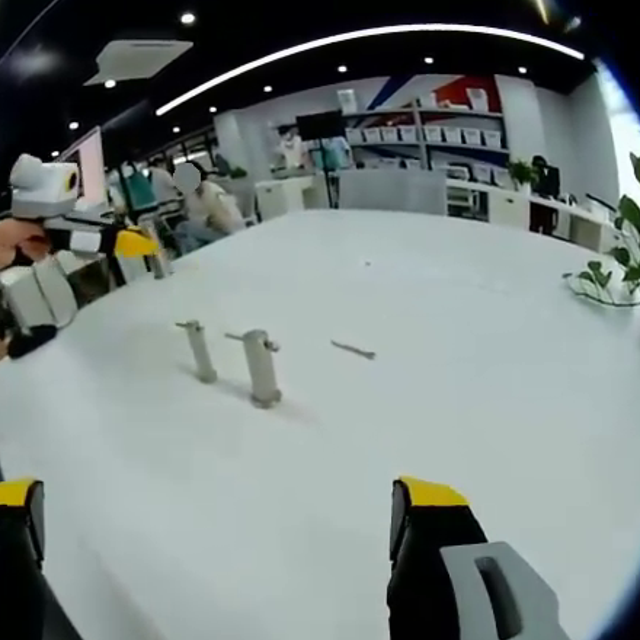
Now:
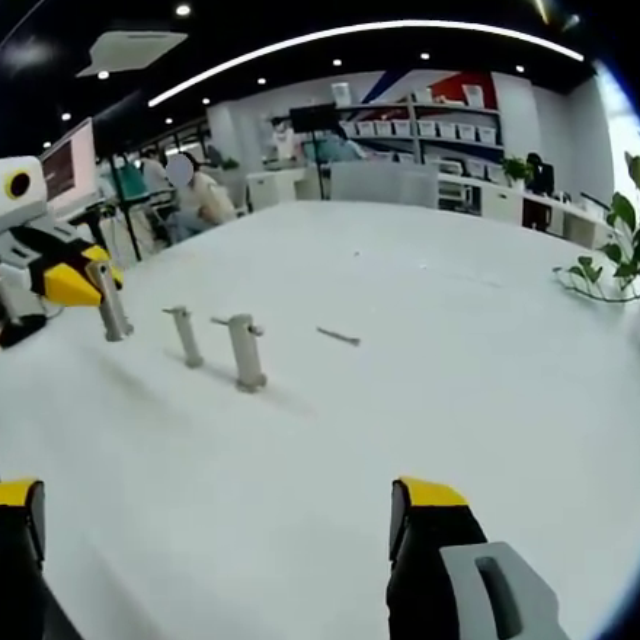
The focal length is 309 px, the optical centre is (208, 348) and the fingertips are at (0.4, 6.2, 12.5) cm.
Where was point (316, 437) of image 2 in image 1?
[331, 452]
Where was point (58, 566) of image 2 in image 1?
[62, 573]
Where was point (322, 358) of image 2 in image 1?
[336, 372]
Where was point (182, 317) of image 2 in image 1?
[195, 332]
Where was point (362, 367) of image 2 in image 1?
[375, 379]
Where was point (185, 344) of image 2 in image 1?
[198, 358]
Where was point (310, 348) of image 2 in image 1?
[324, 361]
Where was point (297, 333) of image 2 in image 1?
[311, 347]
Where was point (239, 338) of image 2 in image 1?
[254, 353]
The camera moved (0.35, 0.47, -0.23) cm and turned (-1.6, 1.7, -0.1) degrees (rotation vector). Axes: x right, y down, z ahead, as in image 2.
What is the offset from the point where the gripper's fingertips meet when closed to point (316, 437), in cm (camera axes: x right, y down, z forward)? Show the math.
Match in image 1: (331, 452)
Lens distortion: too large to triangulate
Estimated depth ≈ 20.2 cm
Right of the camera ≈ 7.6 cm
Down from the camera ≈ 6.2 cm
Offset = (right, down, depth) − fingertips = (7.6, 6.2, 20.2) − (0.4, 6.2, 12.5) = (7.2, 0.0, 7.7) cm
Is that point where the fingertips would close? no
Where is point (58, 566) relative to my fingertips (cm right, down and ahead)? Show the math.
Match in image 1: (62, 573)
Lens distortion: too large to triangulate
Estimated depth ≈ 14.9 cm
Right of the camera ≈ -9.9 cm
Down from the camera ≈ 14.5 cm
Offset = (right, down, depth) − fingertips = (-9.9, 14.5, 14.9) − (0.4, 6.2, 12.5) = (-10.3, 8.3, 2.4) cm
Is that point where the fingertips would close? no
